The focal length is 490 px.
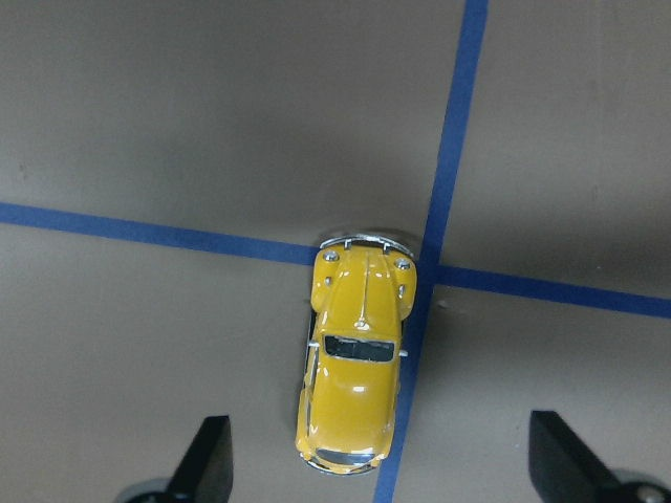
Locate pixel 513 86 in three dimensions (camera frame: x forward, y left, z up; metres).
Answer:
(0.219, -0.079, 0.075)

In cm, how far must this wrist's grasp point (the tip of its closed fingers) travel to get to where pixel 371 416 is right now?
4.9

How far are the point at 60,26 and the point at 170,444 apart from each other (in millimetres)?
207

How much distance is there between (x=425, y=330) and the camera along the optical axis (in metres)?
0.243

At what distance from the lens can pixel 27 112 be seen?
0.722 ft

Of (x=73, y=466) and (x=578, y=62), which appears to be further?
(x=73, y=466)

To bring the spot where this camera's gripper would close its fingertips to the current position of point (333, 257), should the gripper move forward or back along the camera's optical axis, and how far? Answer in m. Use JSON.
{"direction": "forward", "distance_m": 0.057}

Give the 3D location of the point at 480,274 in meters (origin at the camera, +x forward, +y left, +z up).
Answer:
(0.236, -0.069, -0.010)

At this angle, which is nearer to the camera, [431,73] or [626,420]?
[431,73]

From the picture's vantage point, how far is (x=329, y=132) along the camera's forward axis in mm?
223

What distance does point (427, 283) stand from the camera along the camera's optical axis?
0.238 metres

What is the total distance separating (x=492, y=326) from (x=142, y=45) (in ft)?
0.687

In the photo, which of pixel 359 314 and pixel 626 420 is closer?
pixel 359 314

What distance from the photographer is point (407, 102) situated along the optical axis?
0.721ft

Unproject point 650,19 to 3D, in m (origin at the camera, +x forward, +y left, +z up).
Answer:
(0.213, -0.138, 0.104)

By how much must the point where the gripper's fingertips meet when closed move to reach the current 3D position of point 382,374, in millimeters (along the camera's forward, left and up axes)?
(46, -6, 6)

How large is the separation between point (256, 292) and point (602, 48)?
194 mm

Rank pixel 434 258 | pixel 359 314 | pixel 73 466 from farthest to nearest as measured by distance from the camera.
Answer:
pixel 73 466
pixel 434 258
pixel 359 314

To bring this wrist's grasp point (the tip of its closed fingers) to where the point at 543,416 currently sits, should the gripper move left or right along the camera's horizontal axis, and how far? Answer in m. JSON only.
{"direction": "right", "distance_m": 0.046}

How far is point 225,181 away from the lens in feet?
0.744

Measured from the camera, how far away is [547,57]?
216 millimetres

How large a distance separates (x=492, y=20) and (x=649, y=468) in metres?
0.244

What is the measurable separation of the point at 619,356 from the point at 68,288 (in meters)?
0.276

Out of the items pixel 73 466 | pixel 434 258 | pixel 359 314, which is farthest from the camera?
pixel 73 466

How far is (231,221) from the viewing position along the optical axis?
0.757 feet

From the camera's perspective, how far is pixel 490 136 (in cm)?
22.3

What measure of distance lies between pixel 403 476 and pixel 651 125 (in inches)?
8.35
